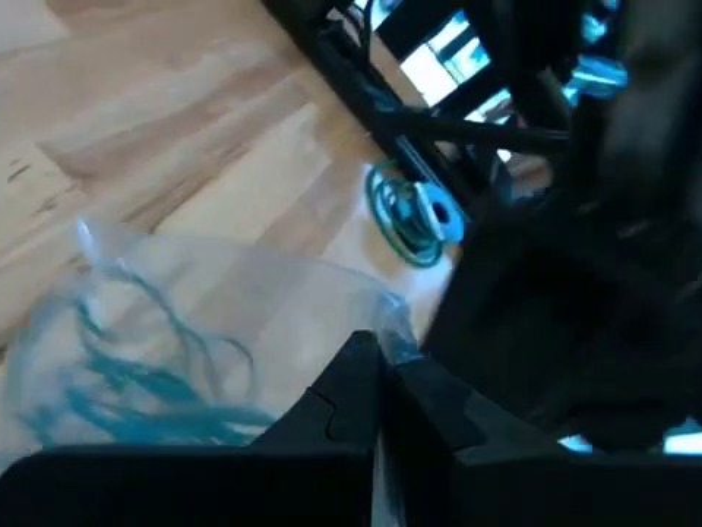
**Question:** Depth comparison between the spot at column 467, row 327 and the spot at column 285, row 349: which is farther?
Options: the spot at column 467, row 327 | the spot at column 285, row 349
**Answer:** the spot at column 285, row 349

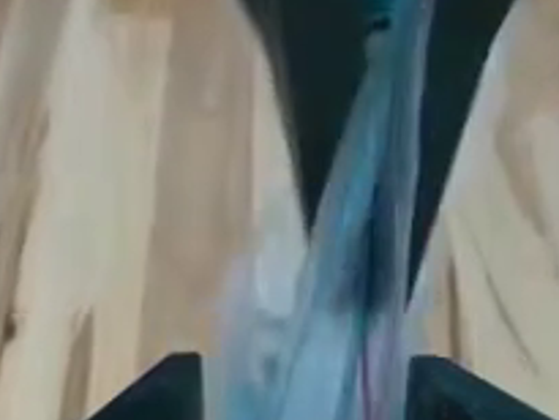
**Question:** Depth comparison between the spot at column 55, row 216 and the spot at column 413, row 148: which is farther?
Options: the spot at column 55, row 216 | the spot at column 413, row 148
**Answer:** the spot at column 55, row 216

